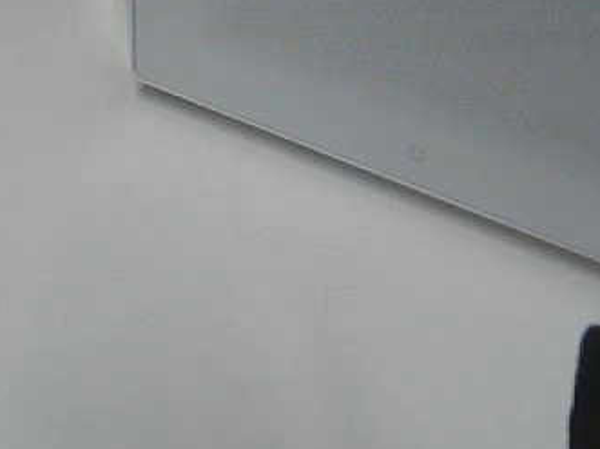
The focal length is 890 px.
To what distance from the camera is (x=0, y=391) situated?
0.402 metres

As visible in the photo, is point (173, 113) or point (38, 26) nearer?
point (173, 113)

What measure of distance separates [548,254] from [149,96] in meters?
0.247

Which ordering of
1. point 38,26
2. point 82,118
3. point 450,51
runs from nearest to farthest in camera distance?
point 450,51, point 82,118, point 38,26

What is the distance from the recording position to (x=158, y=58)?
50.1cm

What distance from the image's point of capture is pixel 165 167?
50.3 centimetres

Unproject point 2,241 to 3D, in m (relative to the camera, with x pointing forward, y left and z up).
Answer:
(0.457, 0.155, -0.009)

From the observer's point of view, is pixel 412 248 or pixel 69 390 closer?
pixel 69 390

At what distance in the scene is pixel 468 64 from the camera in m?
0.400

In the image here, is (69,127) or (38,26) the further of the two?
(38,26)

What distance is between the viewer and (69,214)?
0.474 m

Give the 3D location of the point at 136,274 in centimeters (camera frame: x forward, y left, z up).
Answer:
(45.3, 8.3, -2.6)

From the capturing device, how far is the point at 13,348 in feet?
1.370

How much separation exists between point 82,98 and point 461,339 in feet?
0.859

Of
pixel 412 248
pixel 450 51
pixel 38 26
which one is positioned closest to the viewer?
pixel 450 51

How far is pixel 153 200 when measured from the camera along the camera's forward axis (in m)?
0.487

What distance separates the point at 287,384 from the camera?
0.422 meters

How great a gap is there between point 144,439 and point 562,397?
19.5 centimetres

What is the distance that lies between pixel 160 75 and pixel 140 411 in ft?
0.658

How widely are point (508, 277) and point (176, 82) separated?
20.9cm

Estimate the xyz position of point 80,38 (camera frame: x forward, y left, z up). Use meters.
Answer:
(0.568, 0.142, 0.121)

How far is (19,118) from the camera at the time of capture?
51.7cm

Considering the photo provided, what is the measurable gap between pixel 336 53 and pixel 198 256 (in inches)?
5.02
